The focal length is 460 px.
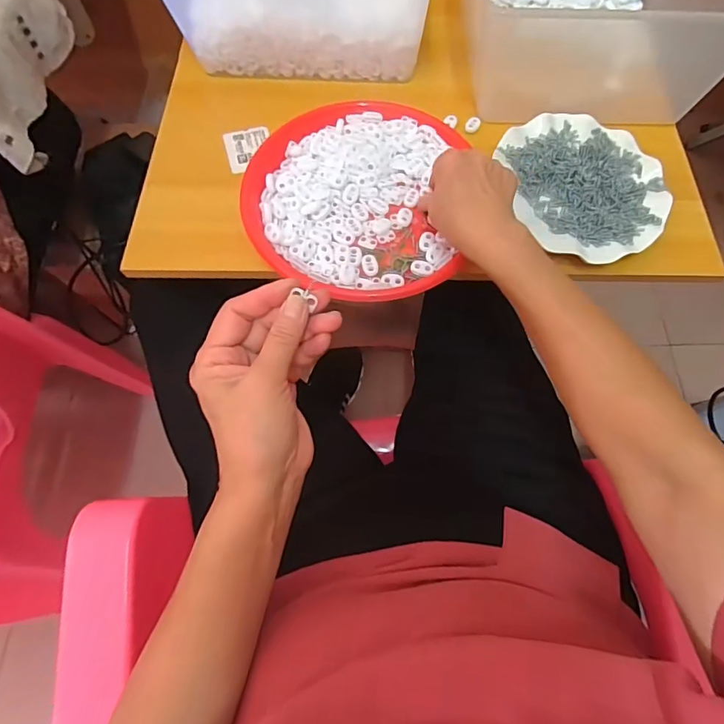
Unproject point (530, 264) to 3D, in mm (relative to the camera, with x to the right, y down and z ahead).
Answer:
(131, -77, 338)

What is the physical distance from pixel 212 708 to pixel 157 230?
0.401m

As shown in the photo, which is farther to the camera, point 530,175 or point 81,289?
point 81,289

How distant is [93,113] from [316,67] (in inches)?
30.07

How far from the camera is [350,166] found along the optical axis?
459 mm

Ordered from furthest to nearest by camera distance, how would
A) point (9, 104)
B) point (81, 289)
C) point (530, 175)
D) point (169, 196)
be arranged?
point (81, 289)
point (9, 104)
point (169, 196)
point (530, 175)

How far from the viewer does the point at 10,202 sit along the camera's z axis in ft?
1.976

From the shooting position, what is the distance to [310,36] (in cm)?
47.0

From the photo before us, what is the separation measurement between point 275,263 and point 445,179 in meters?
0.172

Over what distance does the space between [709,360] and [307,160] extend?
0.936m

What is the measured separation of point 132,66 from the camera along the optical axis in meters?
1.009

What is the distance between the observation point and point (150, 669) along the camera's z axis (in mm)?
303

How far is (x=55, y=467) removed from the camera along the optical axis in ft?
2.971

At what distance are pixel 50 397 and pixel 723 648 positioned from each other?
103.4 cm

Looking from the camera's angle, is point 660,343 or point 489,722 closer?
point 489,722

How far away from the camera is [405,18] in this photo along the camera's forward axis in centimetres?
48.8

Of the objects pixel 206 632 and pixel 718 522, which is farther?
pixel 206 632

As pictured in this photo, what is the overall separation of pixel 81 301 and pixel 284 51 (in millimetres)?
498

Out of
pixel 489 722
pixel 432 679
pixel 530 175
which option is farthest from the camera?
pixel 530 175

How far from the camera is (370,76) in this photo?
51.7cm

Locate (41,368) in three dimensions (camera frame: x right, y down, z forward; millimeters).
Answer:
(-387, 1, 624)

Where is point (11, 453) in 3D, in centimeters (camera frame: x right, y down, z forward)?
(-40.5, 10.1, 61.1)

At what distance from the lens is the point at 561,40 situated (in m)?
0.507
